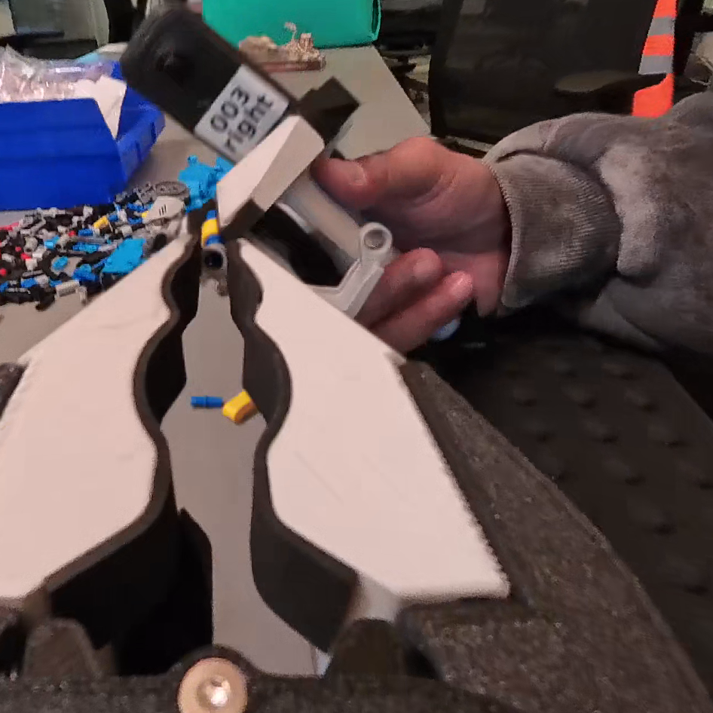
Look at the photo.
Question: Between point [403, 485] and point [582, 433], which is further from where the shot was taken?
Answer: point [582, 433]

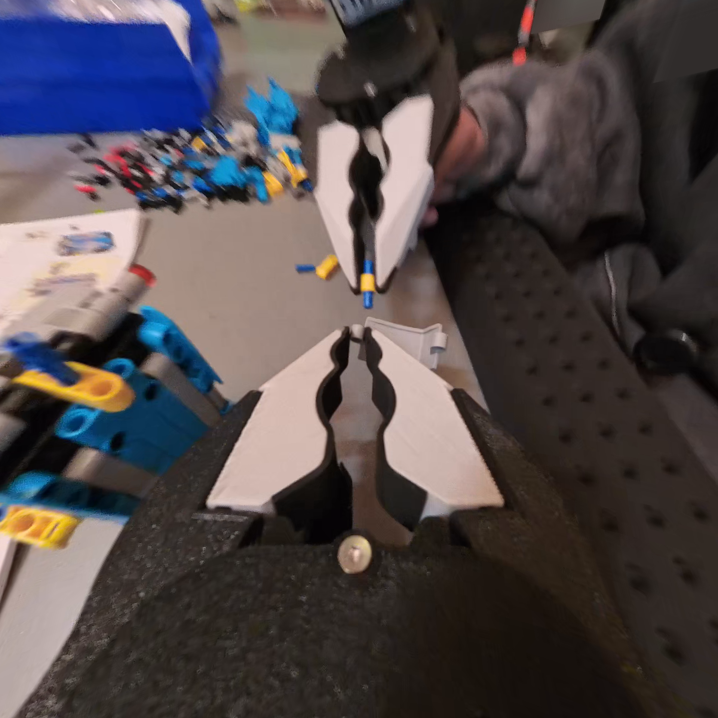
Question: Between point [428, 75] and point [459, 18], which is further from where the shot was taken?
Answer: point [459, 18]

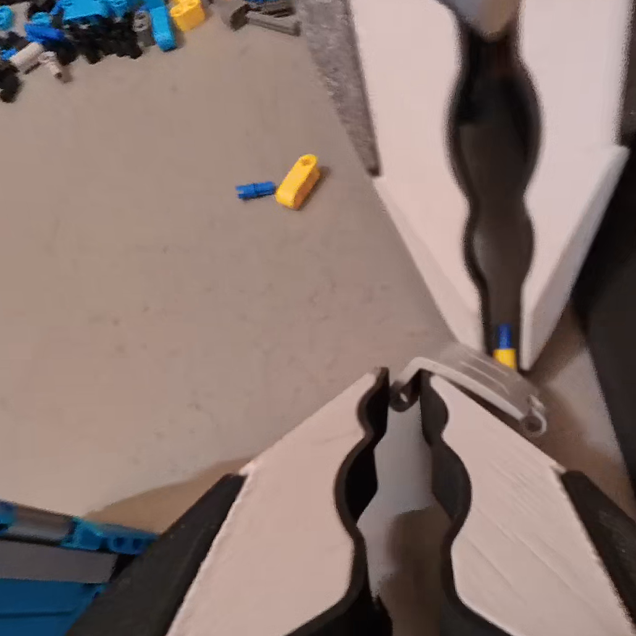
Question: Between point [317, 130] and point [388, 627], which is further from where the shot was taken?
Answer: point [317, 130]

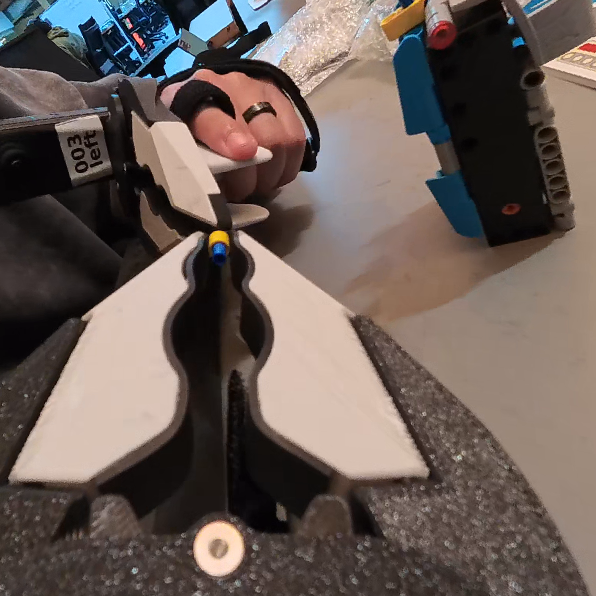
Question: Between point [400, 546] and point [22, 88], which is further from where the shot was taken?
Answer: point [22, 88]

